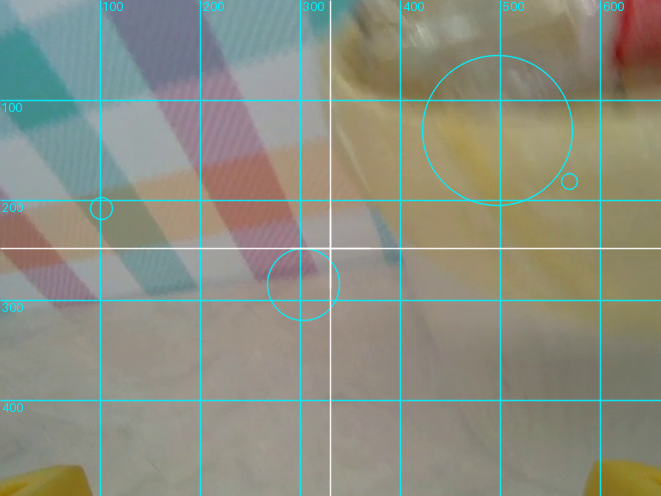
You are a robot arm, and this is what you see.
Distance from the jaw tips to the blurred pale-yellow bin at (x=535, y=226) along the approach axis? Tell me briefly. Roughly 9.3 cm ahead of the tips.
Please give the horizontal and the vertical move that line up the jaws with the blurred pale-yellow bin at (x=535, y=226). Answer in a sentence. The offset is 6.8 cm right and 2.2 cm up.
